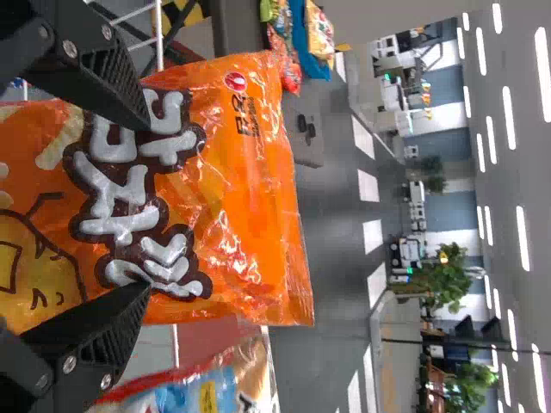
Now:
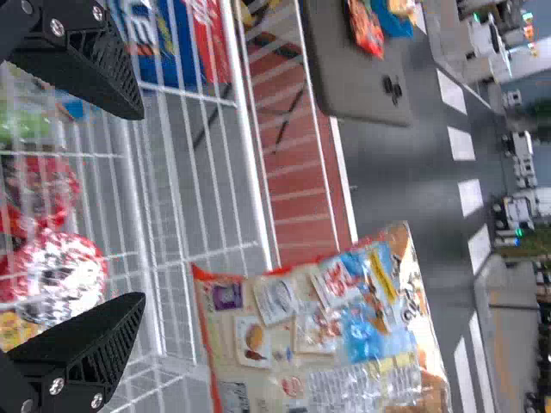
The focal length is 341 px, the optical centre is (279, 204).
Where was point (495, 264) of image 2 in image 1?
[388, 299]
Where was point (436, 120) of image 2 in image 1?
[348, 162]
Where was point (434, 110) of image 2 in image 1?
[347, 152]
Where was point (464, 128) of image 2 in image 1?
[371, 172]
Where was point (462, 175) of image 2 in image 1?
[367, 215]
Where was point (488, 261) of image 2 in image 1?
[383, 296]
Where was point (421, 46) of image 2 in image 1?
[340, 92]
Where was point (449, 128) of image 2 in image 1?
[359, 171]
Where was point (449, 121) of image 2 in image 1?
[359, 164]
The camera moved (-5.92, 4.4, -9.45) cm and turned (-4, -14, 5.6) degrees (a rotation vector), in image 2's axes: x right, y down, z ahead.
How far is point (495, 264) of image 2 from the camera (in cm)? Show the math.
Same point in image 1: (388, 299)
Lens distortion: small
Corrected for the turn = (388, 299) rotated by (4, 14, -5.6) degrees = (496, 267)
Shift in y = 267 - 264 = 3 px, too small to triangulate
Estimated depth ≈ 600.4 cm
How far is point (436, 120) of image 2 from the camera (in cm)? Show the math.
Same point in image 1: (348, 162)
Lens distortion: small
Corrected for the turn = (348, 162) rotated by (4, 14, -5.6) degrees = (436, 121)
Shift in y = 121 - 120 = 1 px, too small to triangulate
Estimated depth ≈ 476.7 cm
